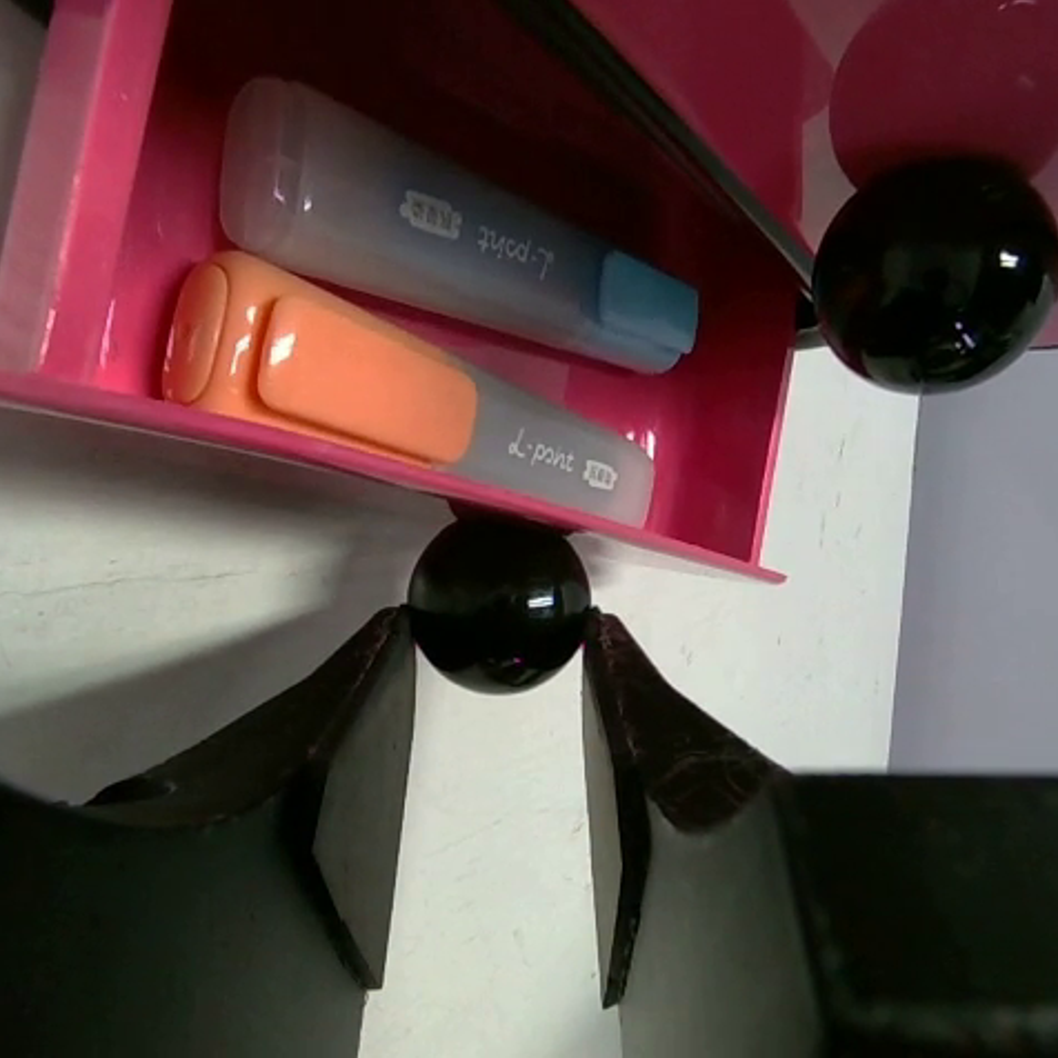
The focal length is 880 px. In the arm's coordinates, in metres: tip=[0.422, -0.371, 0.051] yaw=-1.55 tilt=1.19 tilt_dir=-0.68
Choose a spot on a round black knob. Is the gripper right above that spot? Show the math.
Round black knob: at (498, 599)
Going straight down, the gripper lands at: (498, 631)
Error right in the image: about -0.012 m
Error up in the image: about 0.008 m
Image right, in the arm's axes = (cos(yaw), sin(yaw)) = (cos(-1.55), sin(-1.55)) = (0.021, -1.000)
Image up, in the arm's axes = (-sin(yaw), cos(yaw)) = (1.000, 0.021)
Move = error right * image right + error up * image up = -0.012 * (0.021, -1.000) + 0.008 * (1.000, 0.021) = (0.008, 0.012) m
Target = tip + move = (0.422, -0.371) + (0.008, 0.012) = (0.430, -0.359) m
Distance to move = sqrt(0.008^2 + 0.012^2) = 0.014 m
Lined up (within 0.02 m)? 0.014 < 0.02, so yes
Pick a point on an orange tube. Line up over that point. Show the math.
Orange tube: at (372, 392)
Going straight down, the gripper lands at: (498, 631)
Error right in the image: about -0.028 m
Error up in the image: about 0.040 m
Image right, in the arm's axes = (cos(yaw), sin(yaw)) = (cos(-1.55), sin(-1.55)) = (0.021, -1.000)
Image up, in the arm's axes = (-sin(yaw), cos(yaw)) = (1.000, 0.021)
Move = error right * image right + error up * image up = -0.028 * (0.021, -1.000) + 0.040 * (1.000, 0.021) = (0.039, 0.029) m
Target = tip + move = (0.422, -0.371) + (0.039, 0.029) = (0.461, -0.342) m
Distance to move = sqrt(0.039^2 + 0.029^2) = 0.049 m
Already lined up (within 0.02 m)? 0.049 >= 0.02, so no
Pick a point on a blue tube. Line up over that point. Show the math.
Blue tube: at (438, 225)
Going straight down, the gripper lands at: (498, 631)
Error right in the image: about -0.015 m
Error up in the image: about 0.065 m
Image right, in the arm's axes = (cos(yaw), sin(yaw)) = (cos(-1.55), sin(-1.55)) = (0.021, -1.000)
Image up, in the arm's axes = (-sin(yaw), cos(yaw)) = (1.000, 0.021)
Move = error right * image right + error up * image up = -0.015 * (0.021, -1.000) + 0.065 * (1.000, 0.021) = (0.065, 0.016) m
Target = tip + move = (0.422, -0.371) + (0.065, 0.016) = (0.487, -0.355) m
Distance to move = sqrt(0.065^2 + 0.016^2) = 0.067 m
Already lined up (within 0.02 m)? 0.067 >= 0.02, so no
